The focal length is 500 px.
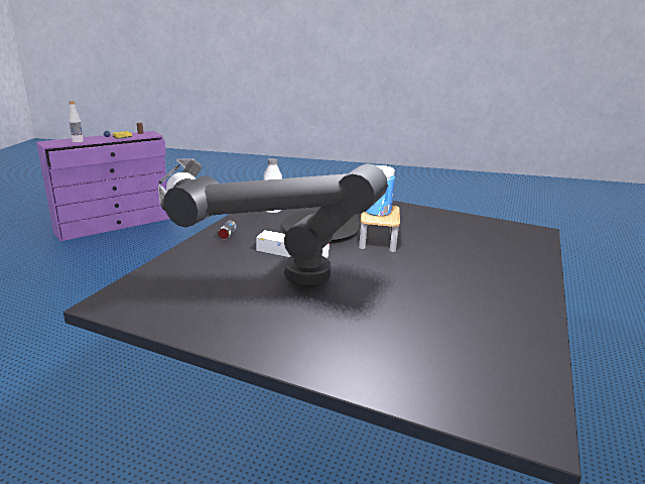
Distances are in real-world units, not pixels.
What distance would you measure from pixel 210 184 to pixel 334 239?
0.433m

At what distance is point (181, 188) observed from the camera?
96.5 cm

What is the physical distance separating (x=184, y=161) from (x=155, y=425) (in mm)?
1003

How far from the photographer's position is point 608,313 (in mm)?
2530

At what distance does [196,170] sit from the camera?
1.124 metres

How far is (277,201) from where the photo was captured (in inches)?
39.49

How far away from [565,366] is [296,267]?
58.1 cm

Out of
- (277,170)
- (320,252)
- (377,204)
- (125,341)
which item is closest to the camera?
(125,341)

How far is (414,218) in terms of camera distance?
5.124 feet

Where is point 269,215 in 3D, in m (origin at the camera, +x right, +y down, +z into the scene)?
(-0.163, -0.082, 1.526)

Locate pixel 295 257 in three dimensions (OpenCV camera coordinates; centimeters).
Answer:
(-6.0, 3.5, 112.0)

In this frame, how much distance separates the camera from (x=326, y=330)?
0.977m

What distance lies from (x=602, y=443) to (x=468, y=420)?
128.3 centimetres

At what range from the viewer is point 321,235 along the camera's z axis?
109.3 cm

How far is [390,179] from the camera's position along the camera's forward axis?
1.291 metres

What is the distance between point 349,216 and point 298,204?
116 millimetres

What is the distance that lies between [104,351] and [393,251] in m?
1.384

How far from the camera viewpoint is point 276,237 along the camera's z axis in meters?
1.277

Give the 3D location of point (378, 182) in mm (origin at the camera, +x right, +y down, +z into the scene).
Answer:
(115, -123, 1015)

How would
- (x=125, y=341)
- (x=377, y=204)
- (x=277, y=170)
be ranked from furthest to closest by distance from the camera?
(x=277, y=170)
(x=377, y=204)
(x=125, y=341)

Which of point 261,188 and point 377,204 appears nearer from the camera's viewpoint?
point 261,188

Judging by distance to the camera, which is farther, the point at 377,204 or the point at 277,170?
the point at 277,170

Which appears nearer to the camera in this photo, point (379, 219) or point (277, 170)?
point (379, 219)
